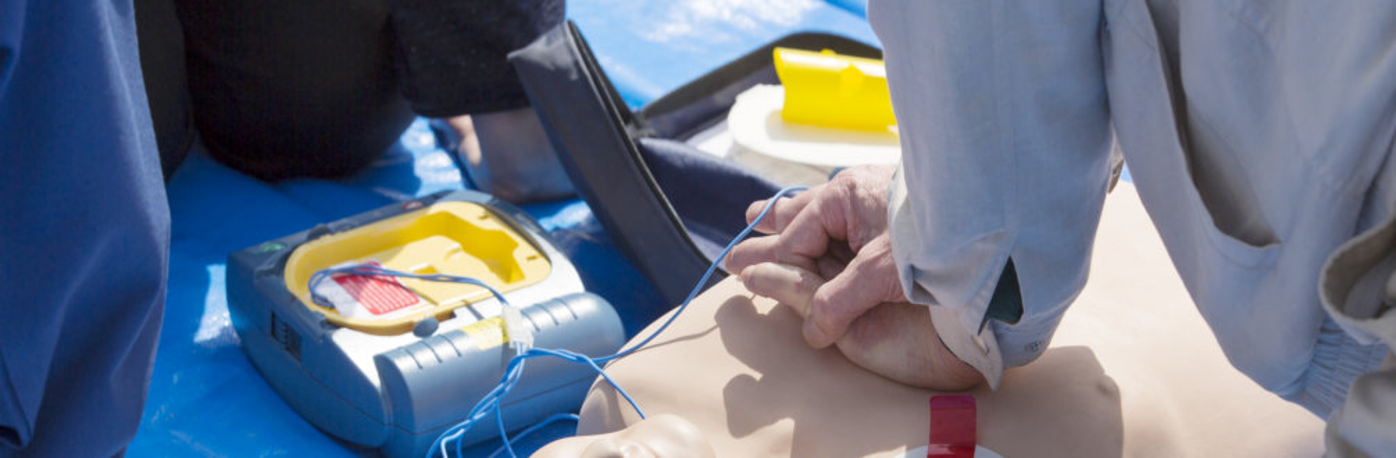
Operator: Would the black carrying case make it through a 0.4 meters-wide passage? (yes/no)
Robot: Yes.
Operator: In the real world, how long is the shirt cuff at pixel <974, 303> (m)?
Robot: Around 0.14 meters, longest side.
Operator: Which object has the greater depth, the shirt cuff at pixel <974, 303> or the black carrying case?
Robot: the black carrying case
